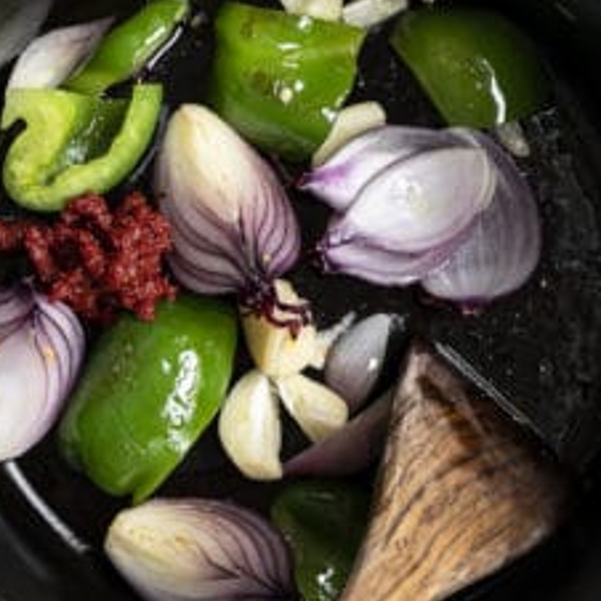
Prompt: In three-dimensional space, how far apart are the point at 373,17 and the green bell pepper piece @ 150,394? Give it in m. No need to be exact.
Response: 0.13 m

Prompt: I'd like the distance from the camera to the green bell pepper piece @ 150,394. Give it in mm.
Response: 703 mm

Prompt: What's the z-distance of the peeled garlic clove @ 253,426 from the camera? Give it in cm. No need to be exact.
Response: 72 cm

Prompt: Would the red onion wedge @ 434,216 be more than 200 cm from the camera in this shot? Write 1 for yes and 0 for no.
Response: 0

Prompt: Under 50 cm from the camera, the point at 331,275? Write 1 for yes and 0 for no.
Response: 0

